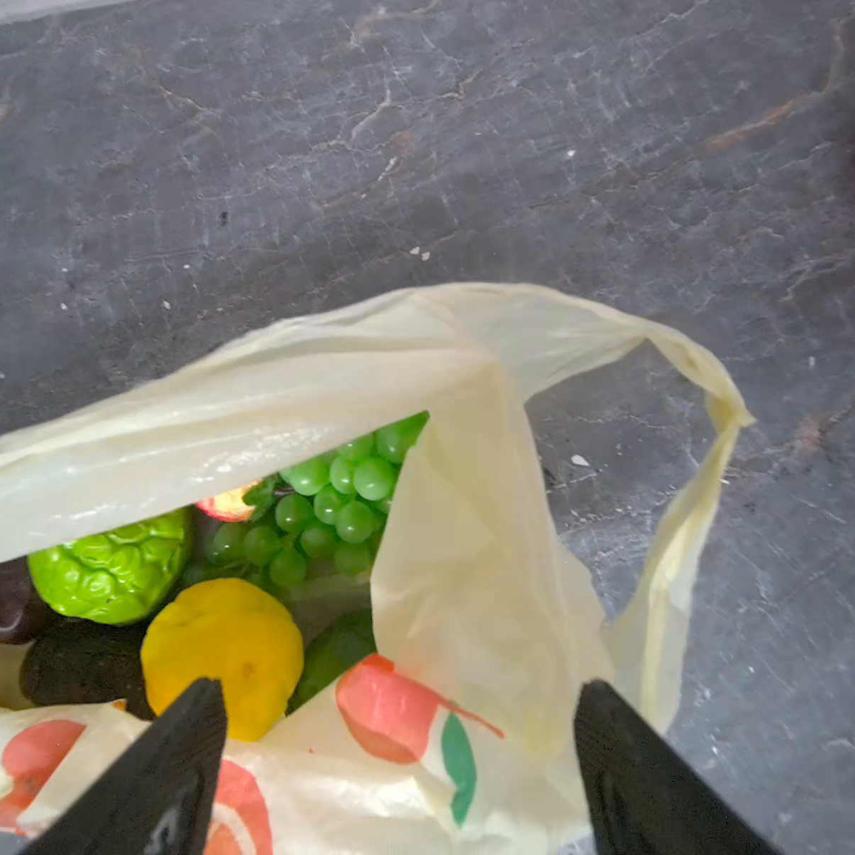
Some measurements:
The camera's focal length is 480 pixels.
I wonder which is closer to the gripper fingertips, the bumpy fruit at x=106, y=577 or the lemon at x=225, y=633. lemon
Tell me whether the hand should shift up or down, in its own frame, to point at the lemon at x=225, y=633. down
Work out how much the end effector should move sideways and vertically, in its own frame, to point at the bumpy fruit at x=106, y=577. 13.2 cm to the left and 6.8 cm down
